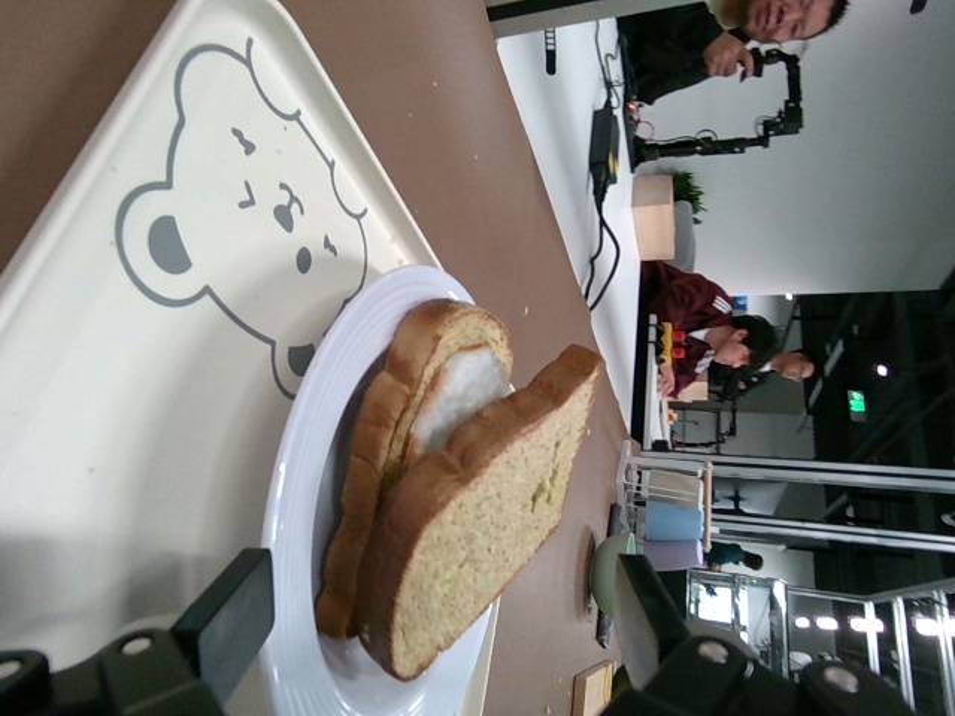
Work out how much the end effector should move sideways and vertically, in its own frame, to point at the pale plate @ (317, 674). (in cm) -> 4.4 cm to the left / 4.1 cm down
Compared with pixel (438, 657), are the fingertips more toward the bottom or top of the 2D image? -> Top
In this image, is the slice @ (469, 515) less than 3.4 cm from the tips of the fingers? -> No
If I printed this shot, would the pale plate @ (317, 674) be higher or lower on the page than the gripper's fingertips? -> Lower
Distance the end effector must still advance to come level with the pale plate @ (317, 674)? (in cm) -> 2.0 cm
